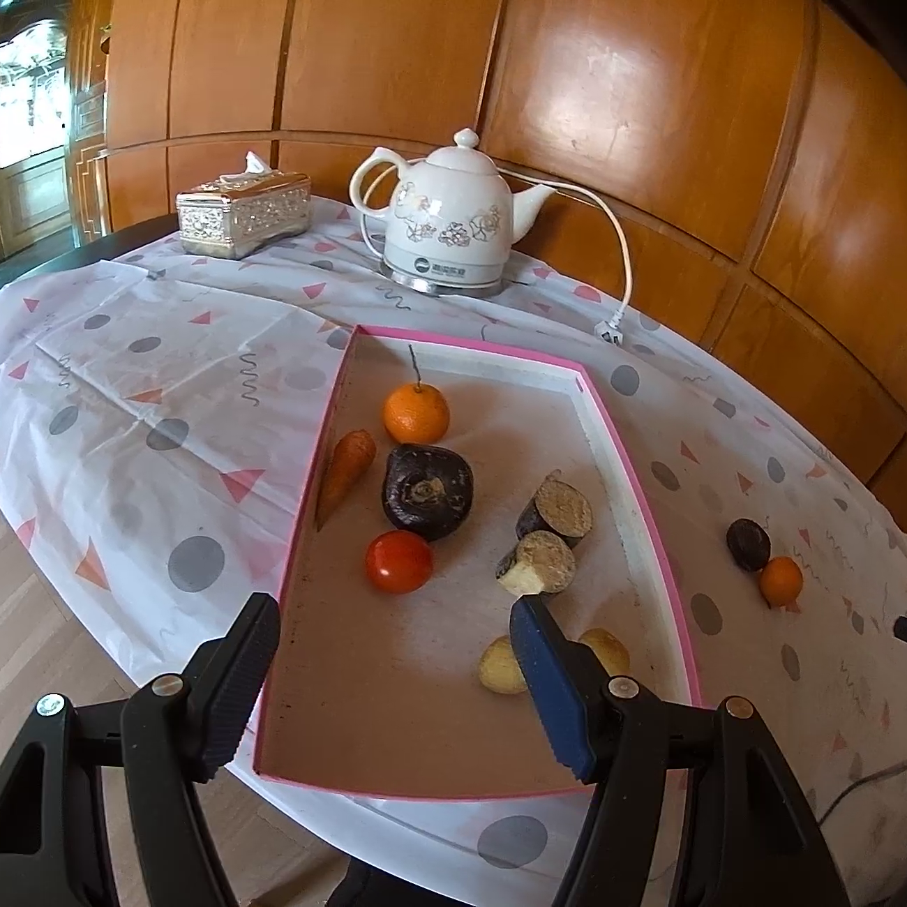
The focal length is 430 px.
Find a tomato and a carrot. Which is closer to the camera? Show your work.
Tomato: pixel (398, 559), depth ≈ 18.5 cm
Carrot: pixel (356, 448), depth ≈ 23.1 cm
Compare the depths: 18.5 < 23.1
Answer: tomato
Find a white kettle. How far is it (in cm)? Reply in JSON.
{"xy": [453, 218], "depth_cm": 38.1}
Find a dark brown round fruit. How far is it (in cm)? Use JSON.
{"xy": [747, 543], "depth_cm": 23.3}
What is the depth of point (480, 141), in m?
0.436
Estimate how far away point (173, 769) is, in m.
0.050
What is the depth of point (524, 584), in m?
0.194
